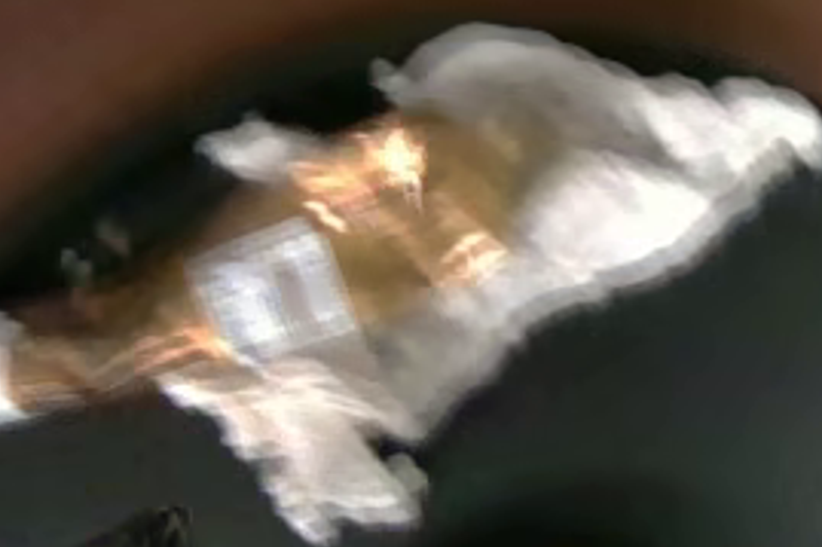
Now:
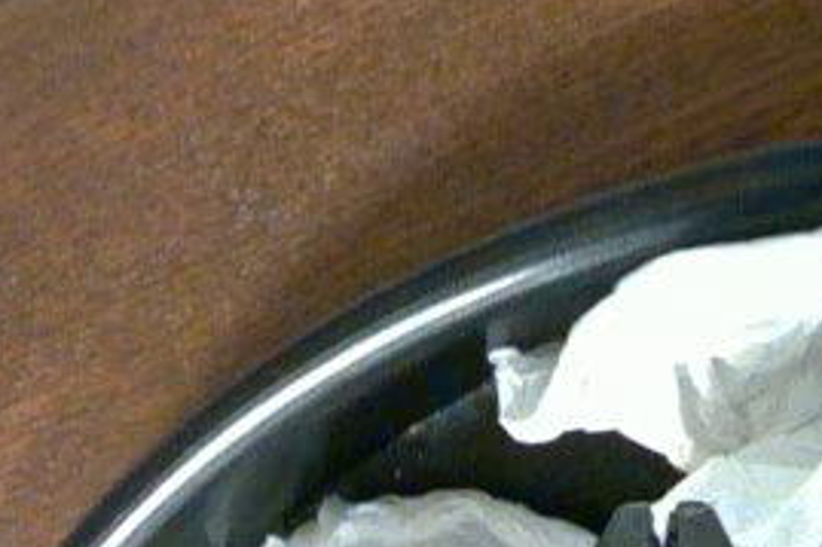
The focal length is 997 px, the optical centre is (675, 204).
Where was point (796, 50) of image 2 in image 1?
[495, 14]
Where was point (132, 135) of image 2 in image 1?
out of view
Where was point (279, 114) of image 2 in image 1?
out of view
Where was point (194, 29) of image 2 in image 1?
out of view
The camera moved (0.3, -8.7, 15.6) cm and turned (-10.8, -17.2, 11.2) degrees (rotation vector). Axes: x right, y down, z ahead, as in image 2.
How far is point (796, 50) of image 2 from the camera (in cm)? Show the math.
Match in image 1: (495, 14)
Lens distortion: small
With the camera's turn undone = (495, 14) rotated by (10.8, 17.2, -11.2) degrees = (740, -175)
Shift in y = -175 - 50 = -225 px
Pixels from centre = -175 - 204 = -379 px
Depth = (focal length × move down - pixels from centre × move ahead) / shift = (997 × (-8.7) - (-379) × 15.6) / (-225) = (-8673.9 - (-5912.4)) / (-225) = -2761.5 / (-225) = 12.3 cm
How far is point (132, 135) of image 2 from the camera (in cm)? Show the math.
Match in image 1: out of view, so can't triangulate
Depth by eye ≈ 14.7 cm
